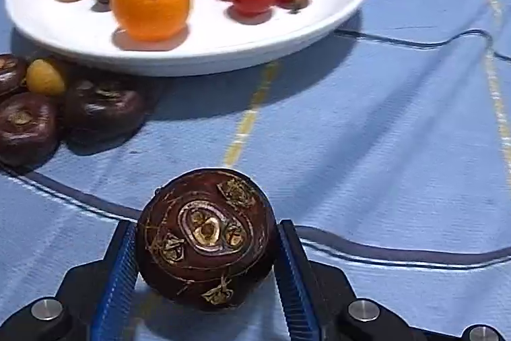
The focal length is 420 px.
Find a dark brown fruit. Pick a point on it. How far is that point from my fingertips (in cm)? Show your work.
Where the fingertips would meet: at (210, 241), depth ≈ 12.9 cm
Dark brown fruit: at (206, 232), depth ≈ 10.5 cm
Ahead = object depth − fingertip depth = 10.5 − 12.9 = -2.4 cm
Right of the fingertips ≈ -0.1 cm
Down from the fingertips ≈ -0.9 cm
Total distance = √(ahead² + right² + down²) = √((-2.4)² + (-0.1)² + (-0.9)²) = 2.6 cm
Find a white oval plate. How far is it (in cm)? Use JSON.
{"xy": [79, 31], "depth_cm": 26.0}
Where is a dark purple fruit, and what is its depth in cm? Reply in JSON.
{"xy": [23, 128], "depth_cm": 18.8}
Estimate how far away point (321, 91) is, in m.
0.222
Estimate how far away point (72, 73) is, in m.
0.215
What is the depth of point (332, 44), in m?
0.252
